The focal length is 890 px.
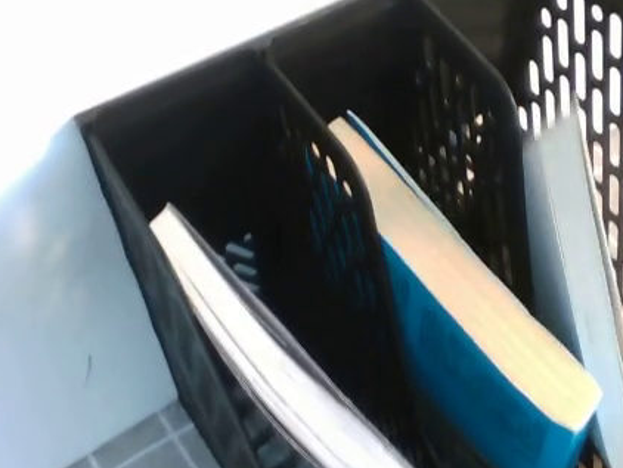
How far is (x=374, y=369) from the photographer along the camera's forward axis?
44.3cm

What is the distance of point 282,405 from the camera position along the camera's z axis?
0.33 metres

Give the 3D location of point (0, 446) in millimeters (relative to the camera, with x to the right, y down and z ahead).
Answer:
(-180, 124, 531)

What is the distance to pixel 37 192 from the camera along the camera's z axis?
0.41 meters

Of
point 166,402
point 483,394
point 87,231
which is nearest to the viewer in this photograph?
point 483,394

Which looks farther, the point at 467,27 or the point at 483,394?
the point at 467,27

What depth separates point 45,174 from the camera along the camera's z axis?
407 mm

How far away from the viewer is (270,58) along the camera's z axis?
0.42m

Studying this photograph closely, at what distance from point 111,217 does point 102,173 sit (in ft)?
0.20

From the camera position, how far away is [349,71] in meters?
0.46

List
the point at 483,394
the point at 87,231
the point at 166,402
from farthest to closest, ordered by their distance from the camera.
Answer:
the point at 166,402 > the point at 87,231 > the point at 483,394

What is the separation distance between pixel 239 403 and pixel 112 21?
0.17m

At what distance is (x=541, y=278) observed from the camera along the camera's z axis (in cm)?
43.9

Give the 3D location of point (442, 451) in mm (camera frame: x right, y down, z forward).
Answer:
(67, 112, 455)

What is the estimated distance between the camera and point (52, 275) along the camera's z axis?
45.5cm

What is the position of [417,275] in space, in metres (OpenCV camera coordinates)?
(0.044, 0.017, 0.366)

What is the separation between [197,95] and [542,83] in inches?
8.08

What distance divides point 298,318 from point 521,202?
157 mm

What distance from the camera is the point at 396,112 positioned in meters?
0.50

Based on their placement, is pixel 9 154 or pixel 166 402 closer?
pixel 9 154

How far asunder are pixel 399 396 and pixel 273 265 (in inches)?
5.09

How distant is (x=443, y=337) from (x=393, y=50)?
6.59 inches
